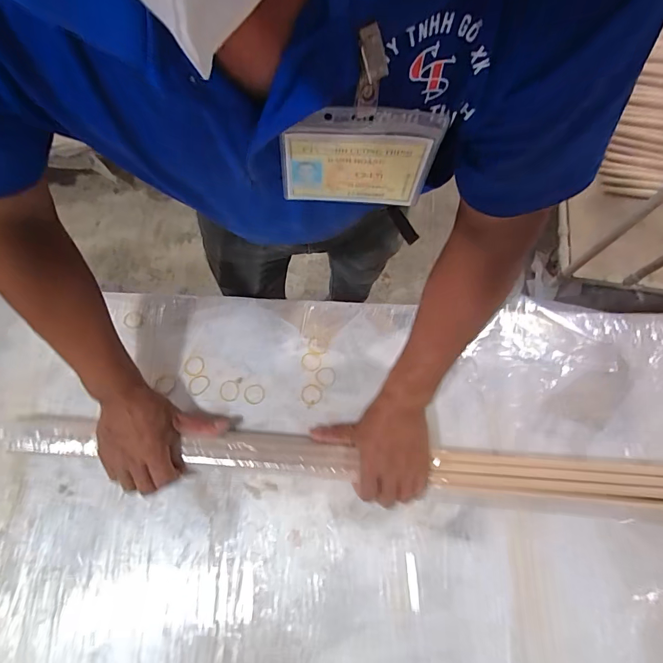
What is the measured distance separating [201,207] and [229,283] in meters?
0.419

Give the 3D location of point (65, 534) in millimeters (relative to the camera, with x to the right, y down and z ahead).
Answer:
(-340, 260, 529)

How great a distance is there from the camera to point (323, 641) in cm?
49.5

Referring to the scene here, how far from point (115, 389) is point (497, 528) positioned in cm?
51.6

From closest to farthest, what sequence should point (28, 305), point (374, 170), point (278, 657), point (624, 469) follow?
point (374, 170)
point (28, 305)
point (278, 657)
point (624, 469)

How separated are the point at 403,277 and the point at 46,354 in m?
1.139

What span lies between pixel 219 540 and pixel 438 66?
21.72 inches

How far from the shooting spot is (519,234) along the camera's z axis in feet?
1.293

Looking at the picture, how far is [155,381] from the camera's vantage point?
587 millimetres

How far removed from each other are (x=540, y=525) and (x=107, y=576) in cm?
55.3

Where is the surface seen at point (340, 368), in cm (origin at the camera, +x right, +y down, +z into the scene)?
(1.4, 5.4, 60.6)

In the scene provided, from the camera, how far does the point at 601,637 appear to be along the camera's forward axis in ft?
1.627

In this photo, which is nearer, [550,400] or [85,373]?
[85,373]

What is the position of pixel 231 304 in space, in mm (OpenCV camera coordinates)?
(-154, -41, 638)

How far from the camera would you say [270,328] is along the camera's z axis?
627 millimetres

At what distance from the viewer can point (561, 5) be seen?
201mm

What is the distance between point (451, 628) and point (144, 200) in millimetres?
1672

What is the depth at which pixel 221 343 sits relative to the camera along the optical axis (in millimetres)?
617

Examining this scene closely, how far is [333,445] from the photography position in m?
0.535

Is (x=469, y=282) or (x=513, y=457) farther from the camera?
(x=513, y=457)

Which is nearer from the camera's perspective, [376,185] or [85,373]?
[376,185]

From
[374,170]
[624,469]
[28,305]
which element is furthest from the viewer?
[624,469]

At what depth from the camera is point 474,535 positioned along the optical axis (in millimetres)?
539
